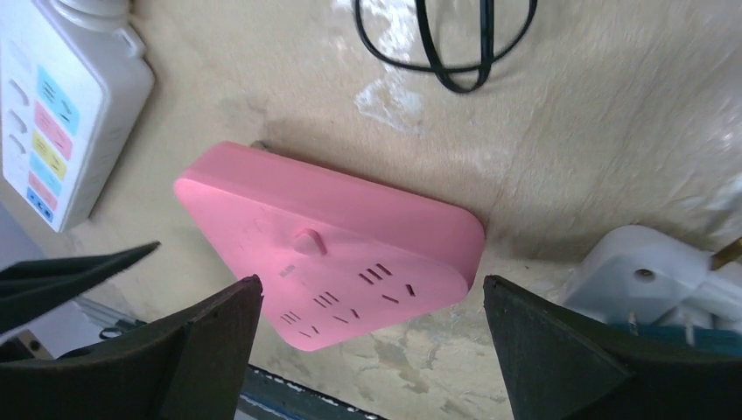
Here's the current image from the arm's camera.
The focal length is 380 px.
**is the white power strip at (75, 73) within 50 centimeters of the gripper fingertips, measured straight-line?**
Yep

**Which direction, right or left, would a robot push the pink triangular socket block at (361, 253) to get it to the white power strip?**
Left

**In this photo, would you say the white power strip is down or up from the pink triangular socket block at (361, 253)?**
Up

